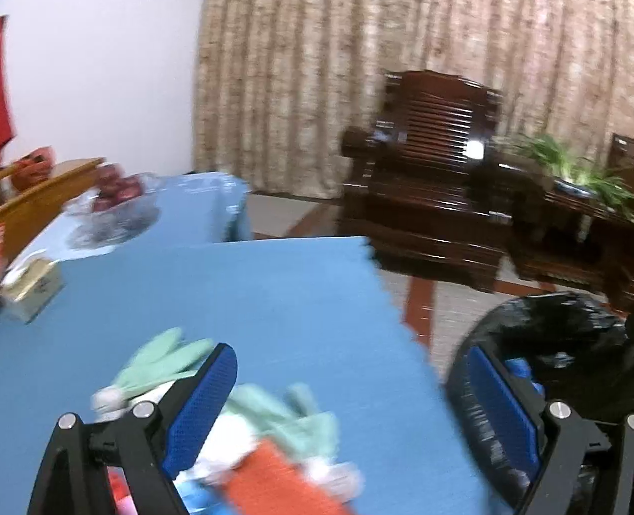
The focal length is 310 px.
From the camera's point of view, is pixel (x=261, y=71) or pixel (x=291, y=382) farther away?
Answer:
pixel (x=261, y=71)
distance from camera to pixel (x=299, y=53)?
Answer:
approximately 1.82 meters
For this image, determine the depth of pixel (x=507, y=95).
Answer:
approximately 1.47 meters
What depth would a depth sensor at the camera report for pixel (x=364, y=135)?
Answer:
approximately 1.22 meters
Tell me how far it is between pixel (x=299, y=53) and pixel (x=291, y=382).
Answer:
approximately 2.18 meters
